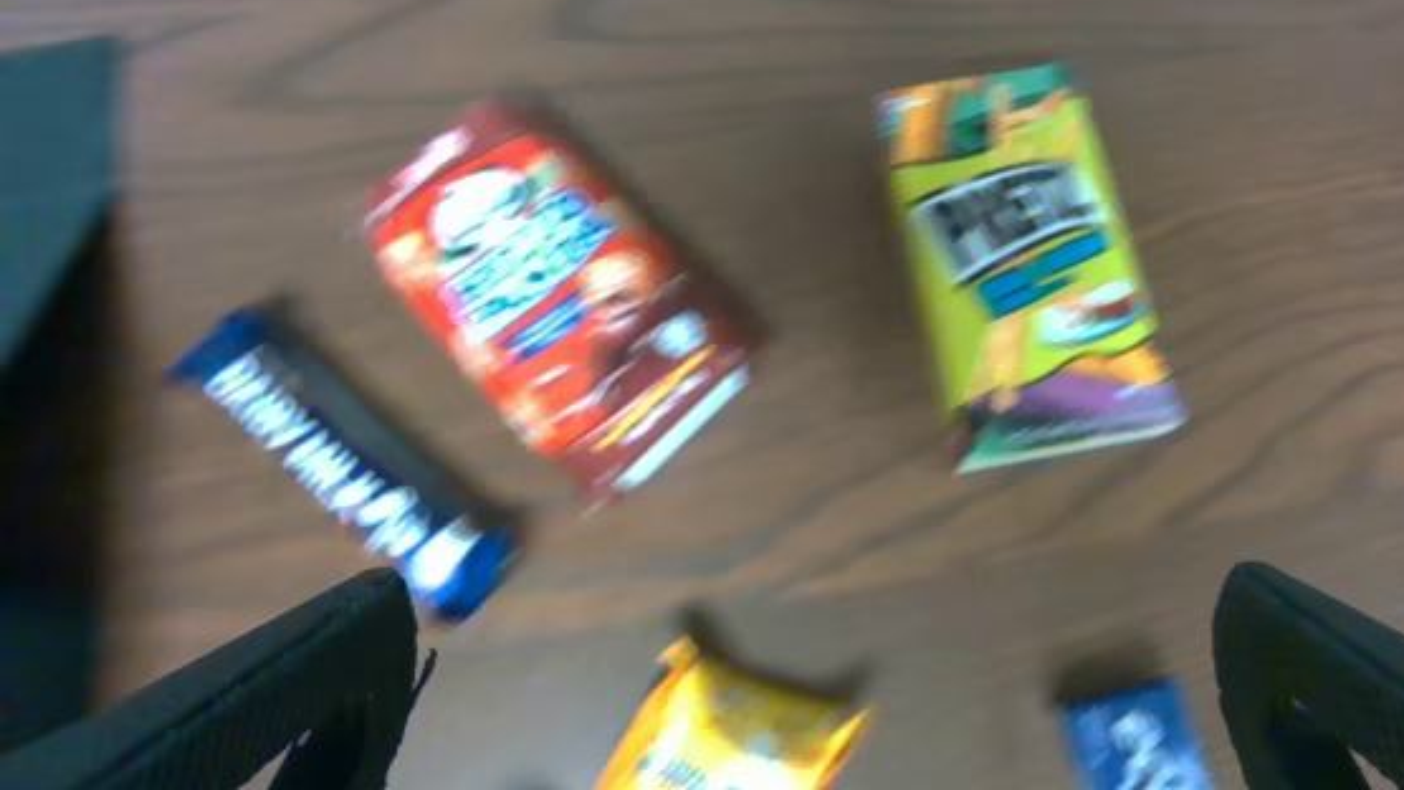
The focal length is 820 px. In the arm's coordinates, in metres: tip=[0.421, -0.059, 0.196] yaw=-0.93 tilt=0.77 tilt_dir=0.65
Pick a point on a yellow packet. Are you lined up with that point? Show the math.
Yellow packet: pixel (727, 730)
Spot straight below the gripper: (805, 625)
Offset right in the picture ≈ -0.024 m
Offset up in the picture ≈ -0.031 m
Picture right, in the arm's axes = (cos(yaw), sin(yaw)) = (cos(-0.93), sin(-0.93)) = (0.598, -0.802)
Picture up, in the arm's axes = (-sin(yaw), cos(yaw)) = (0.802, 0.598)
Move = offset right × picture right + offset up × picture up = -0.024 × (0.598, -0.802) + (-0.031) × (0.802, 0.598) = (-0.039, 0.001) m
New position = tip + move = (0.421, -0.059) + (-0.039, 0.001) = (0.382, -0.058) m
Length of the move = √((-0.039)² + 0.001²) = 0.039 m
Lined up (within 0.02 m)? 0.039 ≥ 0.02, so no
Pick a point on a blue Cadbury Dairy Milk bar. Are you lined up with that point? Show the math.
Blue Cadbury Dairy Milk bar: pixel (373, 482)
Spot straight below the gripper: (805, 625)
Offset right in the picture ≈ -0.147 m
Offset up in the picture ≈ 0.044 m
Picture right, in the arm's axes = (cos(yaw), sin(yaw)) = (cos(-0.93), sin(-0.93)) = (0.598, -0.802)
Picture up, in the arm's axes = (-sin(yaw), cos(yaw)) = (0.802, 0.598)
Move = offset right × picture right + offset up × picture up = -0.147 × (0.598, -0.802) + 0.044 × (0.802, 0.598) = (-0.053, 0.144) m
New position = tip + move = (0.421, -0.059) + (-0.053, 0.144) = (0.368, 0.085) m
Length of the move = √((-0.053)² + 0.144²) = 0.153 m
Lined up (within 0.02 m)? 0.153 ≥ 0.02, so no
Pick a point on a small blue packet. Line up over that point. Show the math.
Small blue packet: pixel (1126, 727)
Spot straight below the gripper: (805, 625)
Offset right in the picture ≈ 0.101 m
Offset up in the picture ≈ -0.030 m
Picture right, in the arm's axes = (cos(yaw), sin(yaw)) = (cos(-0.93), sin(-0.93)) = (0.598, -0.802)
Picture up, in the arm's axes = (-sin(yaw), cos(yaw)) = (0.802, 0.598)
Move = offset right × picture right + offset up × picture up = 0.101 × (0.598, -0.802) + (-0.030) × (0.802, 0.598) = (0.036, -0.099) m
New position = tip + move = (0.421, -0.059) + (0.036, -0.099) = (0.457, -0.158) m
Length of the move = √(0.036² + (-0.099)²) = 0.105 m
Lined up before moving (within 0.02 m)? 0.105 ≥ 0.02, so no
